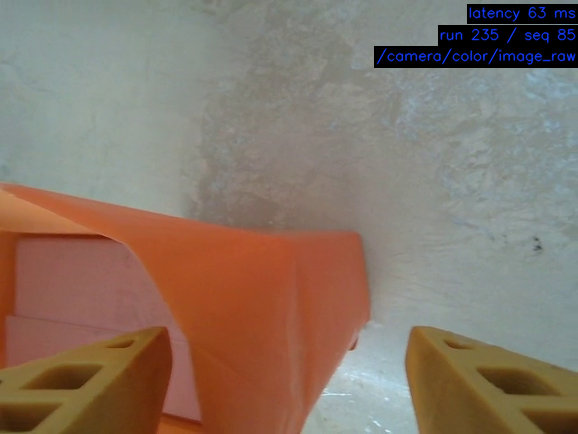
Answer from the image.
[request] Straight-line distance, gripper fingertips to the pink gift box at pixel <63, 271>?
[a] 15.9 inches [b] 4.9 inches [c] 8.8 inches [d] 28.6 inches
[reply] b
